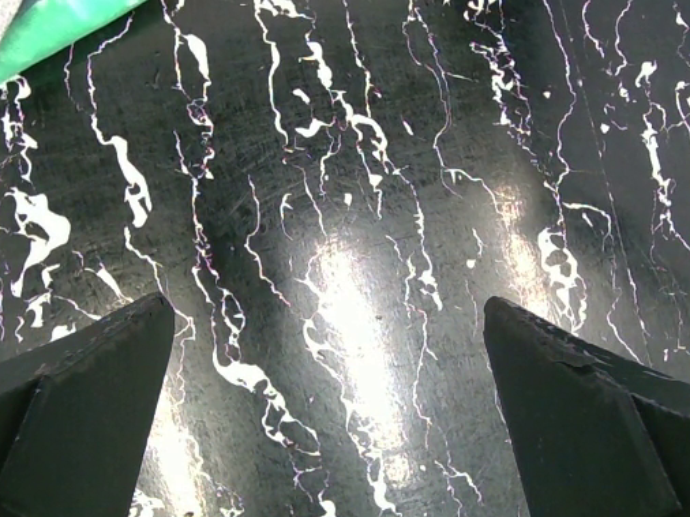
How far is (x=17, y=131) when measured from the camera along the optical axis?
28.4 centimetres

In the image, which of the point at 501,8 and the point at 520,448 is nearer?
the point at 520,448

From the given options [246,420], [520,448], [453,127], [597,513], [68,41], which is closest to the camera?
[597,513]

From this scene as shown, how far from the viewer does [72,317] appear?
0.293 meters

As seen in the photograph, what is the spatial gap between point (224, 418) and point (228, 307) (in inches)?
2.54

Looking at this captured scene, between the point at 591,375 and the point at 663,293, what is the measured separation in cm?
33.8

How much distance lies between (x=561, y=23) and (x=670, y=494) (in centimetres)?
35.6

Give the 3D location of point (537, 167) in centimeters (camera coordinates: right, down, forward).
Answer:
(12.9, -6.1, 35.3)

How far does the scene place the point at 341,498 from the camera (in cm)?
32.9

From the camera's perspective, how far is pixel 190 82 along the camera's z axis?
0.303 metres

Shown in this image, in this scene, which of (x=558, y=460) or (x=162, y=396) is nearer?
(x=558, y=460)

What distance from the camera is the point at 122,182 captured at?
297mm

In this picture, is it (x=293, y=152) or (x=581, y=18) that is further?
(x=581, y=18)

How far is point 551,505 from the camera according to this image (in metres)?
0.109

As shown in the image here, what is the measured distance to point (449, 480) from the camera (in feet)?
1.132

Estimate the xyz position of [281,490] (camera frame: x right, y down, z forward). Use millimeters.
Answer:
(-38, 139, 321)

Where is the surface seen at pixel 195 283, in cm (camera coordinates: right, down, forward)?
(-8.6, 1.4, 30.7)

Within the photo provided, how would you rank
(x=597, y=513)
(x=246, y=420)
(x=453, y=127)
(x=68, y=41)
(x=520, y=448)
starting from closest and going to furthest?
(x=597, y=513) → (x=520, y=448) → (x=68, y=41) → (x=246, y=420) → (x=453, y=127)

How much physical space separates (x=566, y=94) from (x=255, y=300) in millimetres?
248

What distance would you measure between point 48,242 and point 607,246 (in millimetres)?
353

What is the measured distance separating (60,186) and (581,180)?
0.327m

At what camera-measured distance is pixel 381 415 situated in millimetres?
334

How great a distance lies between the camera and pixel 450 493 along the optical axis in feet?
1.133
